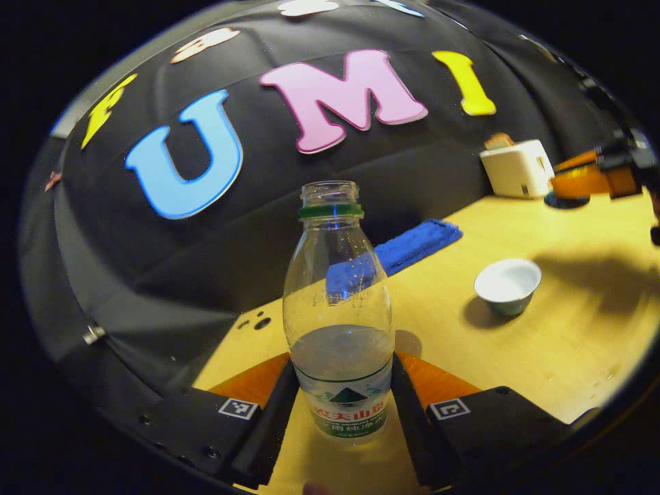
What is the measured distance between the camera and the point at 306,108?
0.382 metres

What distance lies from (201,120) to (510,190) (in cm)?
81.2

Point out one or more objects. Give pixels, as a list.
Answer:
- open teacup (507, 284)
- table (587, 344)

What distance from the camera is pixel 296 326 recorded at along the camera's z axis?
9.7 cm

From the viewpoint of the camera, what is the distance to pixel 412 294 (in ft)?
1.093

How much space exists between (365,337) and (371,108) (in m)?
0.518

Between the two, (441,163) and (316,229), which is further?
(441,163)

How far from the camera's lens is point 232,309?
0.565 metres

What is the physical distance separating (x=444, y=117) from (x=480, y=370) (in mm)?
611

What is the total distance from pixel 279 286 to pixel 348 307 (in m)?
0.487

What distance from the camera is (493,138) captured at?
0.437 metres

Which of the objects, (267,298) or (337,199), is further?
(267,298)

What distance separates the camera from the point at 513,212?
392 millimetres

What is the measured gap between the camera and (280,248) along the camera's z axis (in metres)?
0.509

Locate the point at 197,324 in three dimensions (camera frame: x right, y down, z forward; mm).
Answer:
(-424, 273, 569)

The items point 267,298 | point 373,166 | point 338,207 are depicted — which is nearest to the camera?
point 338,207

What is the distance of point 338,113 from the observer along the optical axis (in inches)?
15.58

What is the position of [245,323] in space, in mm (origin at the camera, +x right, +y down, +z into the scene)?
(-243, 242, 557)
